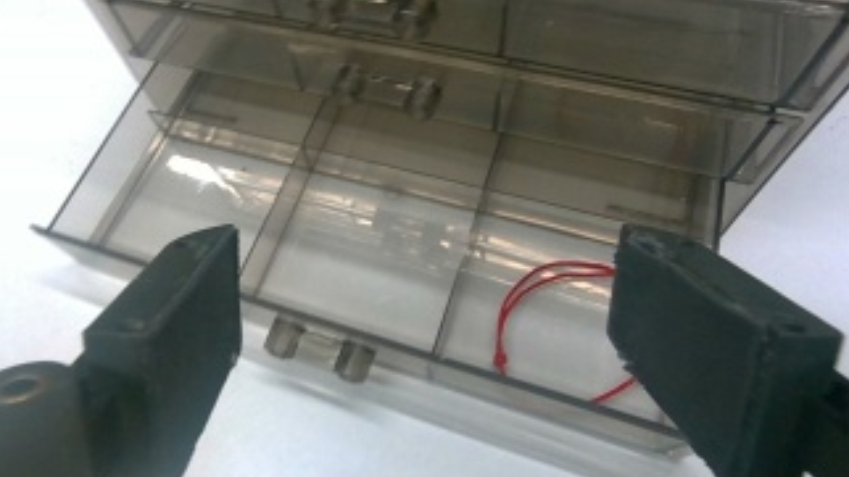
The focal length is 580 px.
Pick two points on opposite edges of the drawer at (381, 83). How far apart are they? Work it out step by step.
True size ≈ 21.7 cm
Edge pixels: (129, 40), (771, 150)
Size in pixels = √((771 − 129)² + (150 − 40)²) = 651 px
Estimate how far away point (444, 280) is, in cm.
20.8
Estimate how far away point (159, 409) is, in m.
0.07
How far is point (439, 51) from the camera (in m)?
0.17
